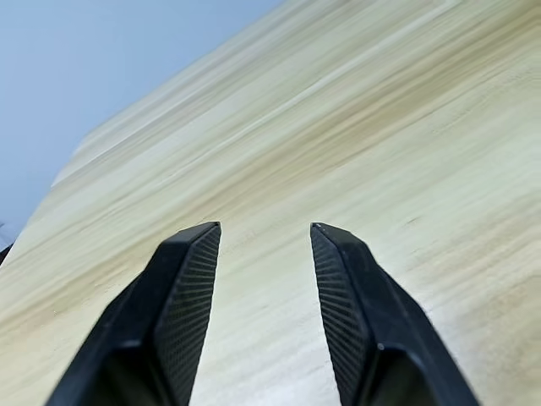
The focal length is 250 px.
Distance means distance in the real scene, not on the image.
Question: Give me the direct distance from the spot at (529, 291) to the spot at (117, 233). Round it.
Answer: About 33 cm.

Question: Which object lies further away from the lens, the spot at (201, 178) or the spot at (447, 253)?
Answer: The spot at (201, 178).

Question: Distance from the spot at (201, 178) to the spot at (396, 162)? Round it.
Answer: About 19 cm.

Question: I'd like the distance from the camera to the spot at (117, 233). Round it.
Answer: About 29 cm.

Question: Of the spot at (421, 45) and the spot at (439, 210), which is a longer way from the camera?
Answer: The spot at (421, 45).

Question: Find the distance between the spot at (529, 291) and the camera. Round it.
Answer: About 10 cm.

